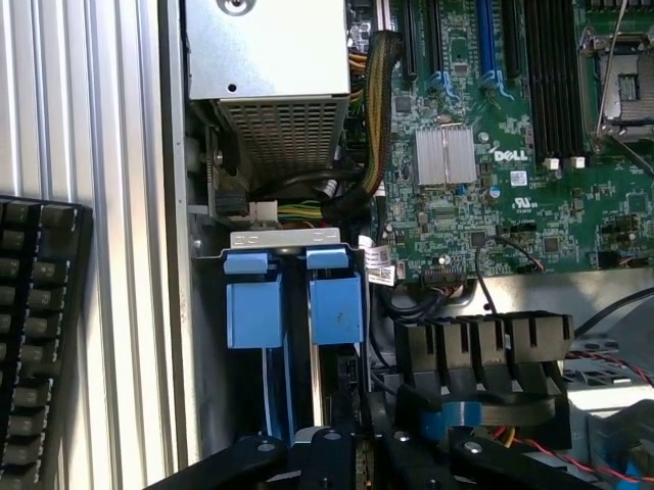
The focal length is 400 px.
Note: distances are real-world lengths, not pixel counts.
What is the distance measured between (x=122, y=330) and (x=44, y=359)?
0.053 meters

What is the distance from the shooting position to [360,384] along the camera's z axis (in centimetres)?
16.8

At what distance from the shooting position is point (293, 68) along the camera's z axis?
6.08 inches

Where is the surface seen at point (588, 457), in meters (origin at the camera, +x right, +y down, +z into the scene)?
(0.145, 0.116, 0.221)

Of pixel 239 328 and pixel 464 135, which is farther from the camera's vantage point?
pixel 464 135

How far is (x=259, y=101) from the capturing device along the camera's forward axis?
156mm

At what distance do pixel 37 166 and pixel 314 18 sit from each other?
0.271 meters

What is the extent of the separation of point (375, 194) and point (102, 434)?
10.94 inches

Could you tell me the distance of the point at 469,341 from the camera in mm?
227

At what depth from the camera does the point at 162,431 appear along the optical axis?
315 millimetres

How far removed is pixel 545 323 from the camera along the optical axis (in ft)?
0.751

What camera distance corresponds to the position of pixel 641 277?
1.066 ft

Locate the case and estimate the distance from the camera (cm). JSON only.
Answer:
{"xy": [179, 307], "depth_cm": 14.5}

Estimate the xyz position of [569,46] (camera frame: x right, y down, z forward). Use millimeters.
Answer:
(190, -159, 310)

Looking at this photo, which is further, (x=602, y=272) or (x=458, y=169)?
(x=602, y=272)

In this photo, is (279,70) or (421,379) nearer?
(279,70)

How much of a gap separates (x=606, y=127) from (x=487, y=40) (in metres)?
0.114

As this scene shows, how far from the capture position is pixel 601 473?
0.201 metres
